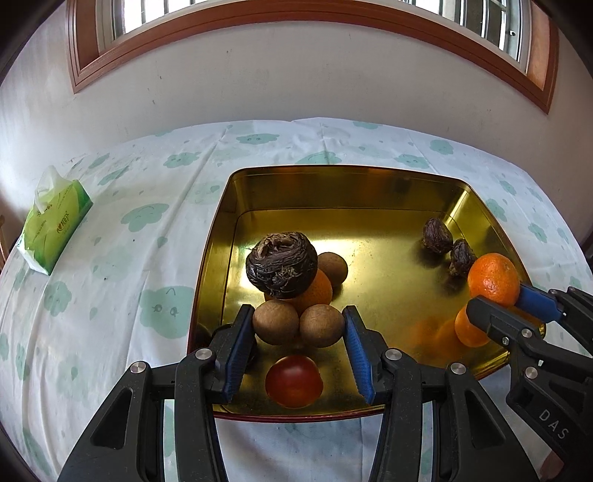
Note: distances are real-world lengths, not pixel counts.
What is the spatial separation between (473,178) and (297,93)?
16.33 inches

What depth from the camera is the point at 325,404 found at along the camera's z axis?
0.379 feet

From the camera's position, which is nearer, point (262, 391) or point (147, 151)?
point (262, 391)

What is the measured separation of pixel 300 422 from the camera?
74 mm

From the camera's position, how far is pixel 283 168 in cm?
18.2

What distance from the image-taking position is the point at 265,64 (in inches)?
15.09

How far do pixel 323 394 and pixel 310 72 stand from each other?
563 millimetres

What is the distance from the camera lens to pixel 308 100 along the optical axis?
1.481 feet

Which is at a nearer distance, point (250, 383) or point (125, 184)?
point (250, 383)

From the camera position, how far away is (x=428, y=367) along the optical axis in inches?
2.82

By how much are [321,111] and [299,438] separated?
58.1 cm

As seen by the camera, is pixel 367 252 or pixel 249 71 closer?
pixel 367 252

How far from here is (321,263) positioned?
0.154 meters

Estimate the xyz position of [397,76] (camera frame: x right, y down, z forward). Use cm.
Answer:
(23.3, -40.7, 37.9)

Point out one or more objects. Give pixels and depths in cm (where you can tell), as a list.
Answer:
- dark wrinkled fruit [282,263]: 10.9 cm
- gold metal tray [334,193]: 20.6 cm
- orange mandarin [493,278]: 9.9 cm
- red fruit [295,380]: 10.3 cm
- green tissue pack [52,219]
- cloud-print tablecloth [130,260]: 18.0 cm

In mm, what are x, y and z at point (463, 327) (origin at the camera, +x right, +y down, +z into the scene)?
(116, 54, 123)

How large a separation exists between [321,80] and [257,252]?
0.495 m

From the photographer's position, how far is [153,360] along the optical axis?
12.6 centimetres
